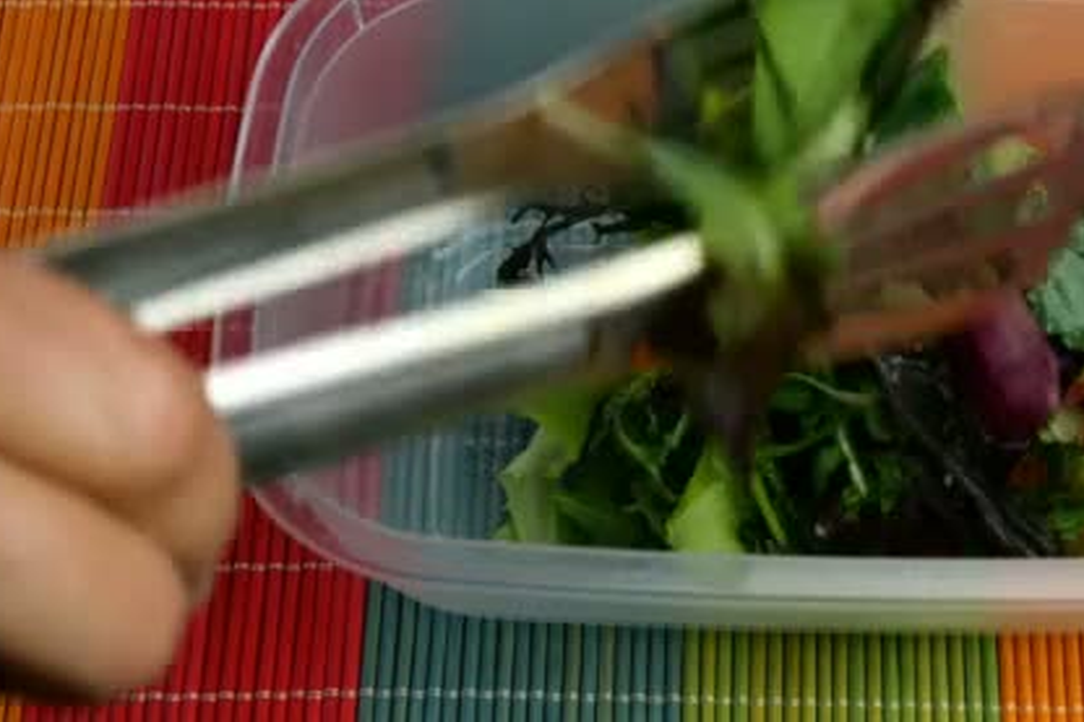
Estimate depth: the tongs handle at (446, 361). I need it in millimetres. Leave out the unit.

343

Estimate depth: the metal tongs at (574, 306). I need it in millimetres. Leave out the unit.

351

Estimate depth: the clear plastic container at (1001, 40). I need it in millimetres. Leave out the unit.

466

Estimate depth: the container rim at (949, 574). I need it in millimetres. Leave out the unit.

399

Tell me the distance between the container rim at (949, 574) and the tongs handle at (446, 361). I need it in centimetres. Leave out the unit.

10.5

